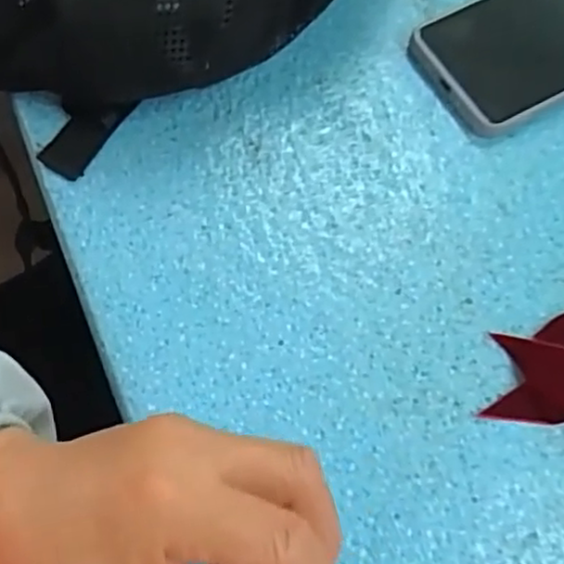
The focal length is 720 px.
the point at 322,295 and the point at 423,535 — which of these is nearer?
the point at 423,535

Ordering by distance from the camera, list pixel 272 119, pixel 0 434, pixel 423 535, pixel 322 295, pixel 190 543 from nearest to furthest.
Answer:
pixel 190 543
pixel 0 434
pixel 423 535
pixel 322 295
pixel 272 119

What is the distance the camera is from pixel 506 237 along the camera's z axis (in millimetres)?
377

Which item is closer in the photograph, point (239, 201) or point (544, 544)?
point (544, 544)

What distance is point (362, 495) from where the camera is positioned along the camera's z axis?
31.9 cm

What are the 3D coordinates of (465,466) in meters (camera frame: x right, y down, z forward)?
(0.080, 0.082, 0.329)

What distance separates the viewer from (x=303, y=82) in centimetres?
40.1

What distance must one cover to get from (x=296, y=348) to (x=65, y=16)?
19.7 cm

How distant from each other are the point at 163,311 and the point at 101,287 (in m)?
0.033

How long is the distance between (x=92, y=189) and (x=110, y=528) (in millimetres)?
202

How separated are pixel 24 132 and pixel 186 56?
0.098 metres

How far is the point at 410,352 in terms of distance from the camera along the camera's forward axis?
34.8 centimetres

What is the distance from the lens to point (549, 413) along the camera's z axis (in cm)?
33.9

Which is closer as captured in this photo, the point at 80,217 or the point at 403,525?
the point at 403,525

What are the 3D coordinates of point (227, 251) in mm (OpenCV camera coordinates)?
(-28, -15, 358)

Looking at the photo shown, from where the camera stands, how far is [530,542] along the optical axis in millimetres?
319

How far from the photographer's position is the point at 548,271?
372mm

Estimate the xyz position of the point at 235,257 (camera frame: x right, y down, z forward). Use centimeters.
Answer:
(-2.4, -1.2, 35.7)

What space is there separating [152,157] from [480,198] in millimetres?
172

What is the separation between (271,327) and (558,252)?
0.497 ft

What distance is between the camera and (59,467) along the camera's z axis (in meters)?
0.232

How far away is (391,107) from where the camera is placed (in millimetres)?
400

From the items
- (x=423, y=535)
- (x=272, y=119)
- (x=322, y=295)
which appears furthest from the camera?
(x=272, y=119)
